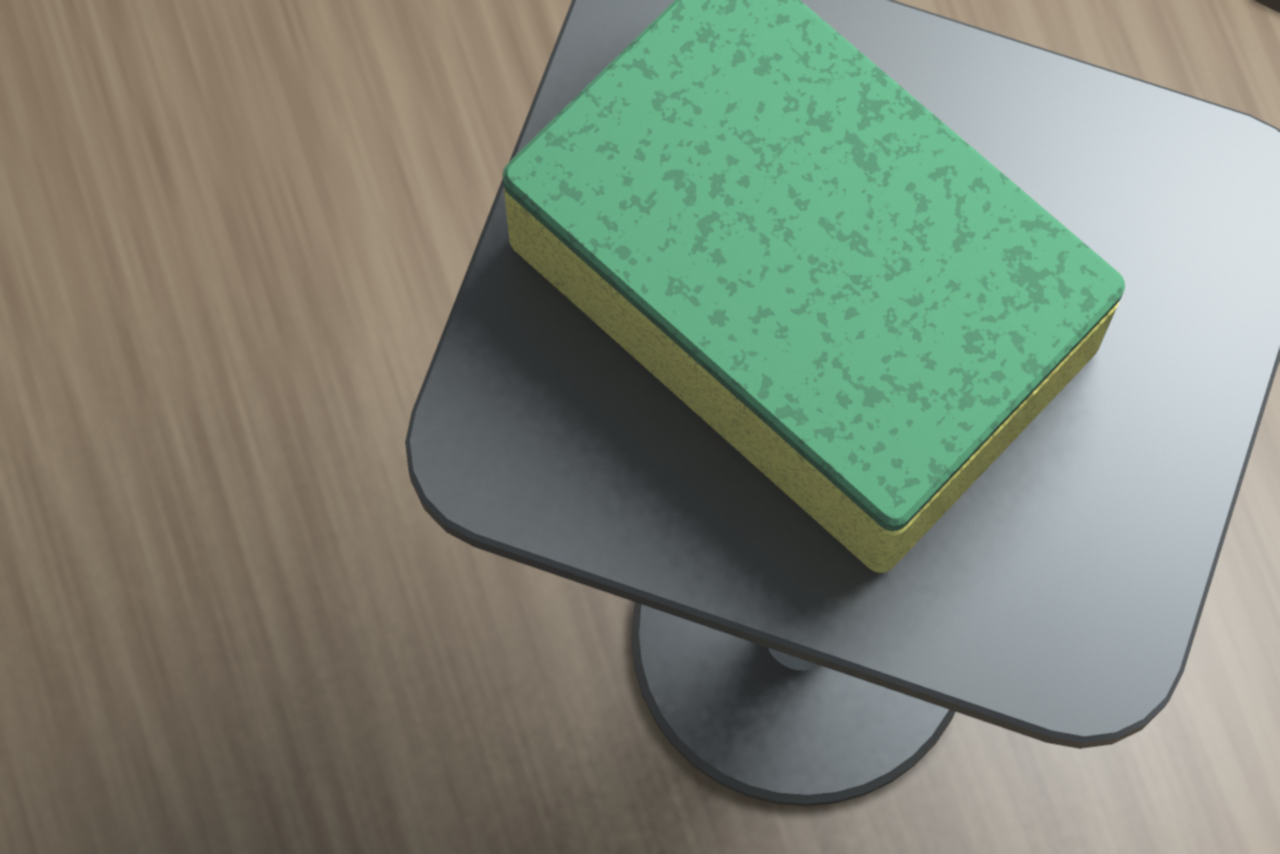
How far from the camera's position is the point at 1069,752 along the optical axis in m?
0.860

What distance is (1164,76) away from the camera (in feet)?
3.011

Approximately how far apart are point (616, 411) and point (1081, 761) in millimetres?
294

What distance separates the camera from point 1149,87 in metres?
0.629

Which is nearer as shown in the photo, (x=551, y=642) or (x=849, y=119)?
(x=849, y=119)

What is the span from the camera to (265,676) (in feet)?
2.842

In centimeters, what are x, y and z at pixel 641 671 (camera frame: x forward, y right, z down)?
(85.9, 0.0, 6.5)

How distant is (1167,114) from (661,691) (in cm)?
28.2

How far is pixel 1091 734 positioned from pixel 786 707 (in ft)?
0.882

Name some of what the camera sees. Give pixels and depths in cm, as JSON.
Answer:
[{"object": "sponge", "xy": [810, 263], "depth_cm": 57.9}]

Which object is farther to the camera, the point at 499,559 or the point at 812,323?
the point at 499,559

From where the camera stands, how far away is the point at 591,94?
0.589m

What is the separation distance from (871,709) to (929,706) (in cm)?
1.6

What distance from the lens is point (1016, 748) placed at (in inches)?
33.89

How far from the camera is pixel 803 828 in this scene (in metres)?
0.854

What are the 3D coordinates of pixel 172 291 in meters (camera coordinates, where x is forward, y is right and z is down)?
(0.899, -0.131, -0.038)

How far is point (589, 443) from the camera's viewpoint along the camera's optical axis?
608 mm

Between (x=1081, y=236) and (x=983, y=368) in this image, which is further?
(x=1081, y=236)
